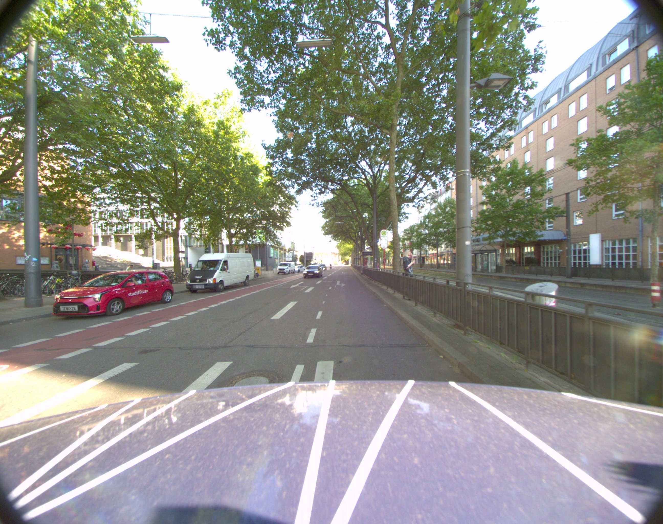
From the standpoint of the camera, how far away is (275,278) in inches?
1083

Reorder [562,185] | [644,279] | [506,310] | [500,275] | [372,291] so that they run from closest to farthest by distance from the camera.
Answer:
[506,310], [372,291], [644,279], [500,275], [562,185]

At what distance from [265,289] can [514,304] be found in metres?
14.8

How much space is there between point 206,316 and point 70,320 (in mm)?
3743

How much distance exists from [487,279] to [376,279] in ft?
44.8

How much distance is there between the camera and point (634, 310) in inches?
309

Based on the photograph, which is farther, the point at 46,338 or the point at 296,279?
the point at 296,279

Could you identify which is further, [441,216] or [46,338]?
[441,216]

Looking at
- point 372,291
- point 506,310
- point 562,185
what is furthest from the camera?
point 562,185

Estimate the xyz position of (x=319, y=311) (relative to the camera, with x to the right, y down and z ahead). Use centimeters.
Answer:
(-47, 164, 820)

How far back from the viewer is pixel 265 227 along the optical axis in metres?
36.7

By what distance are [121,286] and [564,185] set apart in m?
45.2

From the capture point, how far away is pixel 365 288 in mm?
14347

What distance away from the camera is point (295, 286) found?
57.5 ft

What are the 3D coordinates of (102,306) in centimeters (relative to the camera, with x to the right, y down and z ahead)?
(-730, 134, 740)

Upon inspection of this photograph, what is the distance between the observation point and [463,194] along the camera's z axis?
4.49m

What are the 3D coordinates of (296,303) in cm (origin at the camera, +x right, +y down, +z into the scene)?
(-154, 165, 986)

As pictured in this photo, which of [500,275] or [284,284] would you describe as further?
[500,275]

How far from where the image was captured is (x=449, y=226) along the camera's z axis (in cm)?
3460

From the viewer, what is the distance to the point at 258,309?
893 centimetres

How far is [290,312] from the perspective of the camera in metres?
8.08

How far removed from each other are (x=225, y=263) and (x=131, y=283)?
21.4 ft

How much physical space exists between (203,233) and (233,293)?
86.1 ft
